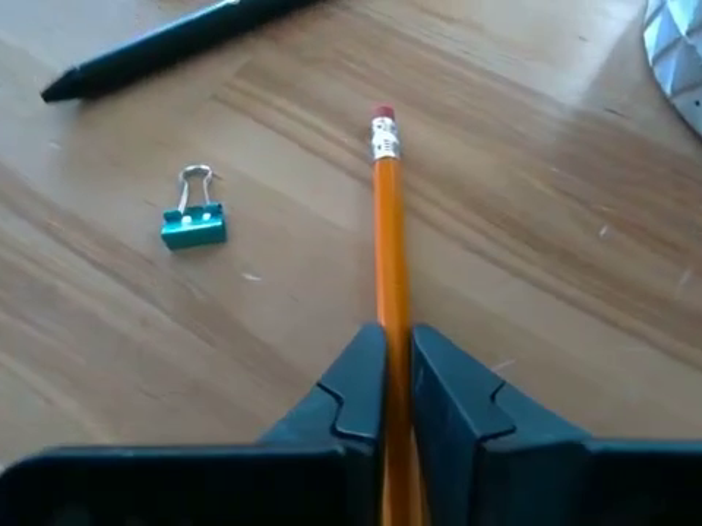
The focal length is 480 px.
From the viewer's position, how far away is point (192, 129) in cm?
13.4

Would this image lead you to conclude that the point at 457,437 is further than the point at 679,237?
No

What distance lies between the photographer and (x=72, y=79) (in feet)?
0.439

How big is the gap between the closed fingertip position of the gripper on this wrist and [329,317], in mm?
18

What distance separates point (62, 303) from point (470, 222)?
102mm

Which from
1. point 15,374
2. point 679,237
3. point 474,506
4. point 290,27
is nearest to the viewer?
point 474,506

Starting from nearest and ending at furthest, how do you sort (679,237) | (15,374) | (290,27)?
(15,374) → (679,237) → (290,27)

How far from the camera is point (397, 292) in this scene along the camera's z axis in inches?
4.31

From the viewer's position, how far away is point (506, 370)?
109mm

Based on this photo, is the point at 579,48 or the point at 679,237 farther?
the point at 579,48

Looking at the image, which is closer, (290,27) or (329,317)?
(329,317)

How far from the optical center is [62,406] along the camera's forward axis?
10.2cm

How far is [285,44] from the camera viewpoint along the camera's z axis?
0.491ft

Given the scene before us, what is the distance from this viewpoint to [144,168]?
0.421 feet

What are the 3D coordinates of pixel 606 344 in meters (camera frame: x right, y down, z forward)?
(0.061, 0.019, 0.113)

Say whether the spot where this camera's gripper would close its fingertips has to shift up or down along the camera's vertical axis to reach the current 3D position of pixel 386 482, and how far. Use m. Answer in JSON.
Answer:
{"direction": "down", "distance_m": 0.024}

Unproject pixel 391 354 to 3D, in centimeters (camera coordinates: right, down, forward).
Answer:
(0.9, 1.9, 10.1)

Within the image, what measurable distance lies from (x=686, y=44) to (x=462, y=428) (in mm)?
132

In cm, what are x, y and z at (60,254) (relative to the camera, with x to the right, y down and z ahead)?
(-7.1, -0.2, 11.7)

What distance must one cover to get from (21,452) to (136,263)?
46 mm

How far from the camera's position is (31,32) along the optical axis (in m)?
0.147

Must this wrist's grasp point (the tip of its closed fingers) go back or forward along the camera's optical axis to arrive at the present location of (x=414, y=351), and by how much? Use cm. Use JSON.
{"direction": "back", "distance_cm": 1.8}

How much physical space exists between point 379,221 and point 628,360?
0.222 ft

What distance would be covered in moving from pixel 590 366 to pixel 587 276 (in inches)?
0.91

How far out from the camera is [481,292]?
11.7 cm

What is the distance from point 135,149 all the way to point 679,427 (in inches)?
5.98

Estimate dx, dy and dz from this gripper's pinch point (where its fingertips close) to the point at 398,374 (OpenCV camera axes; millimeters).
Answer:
(-1, 5, -8)
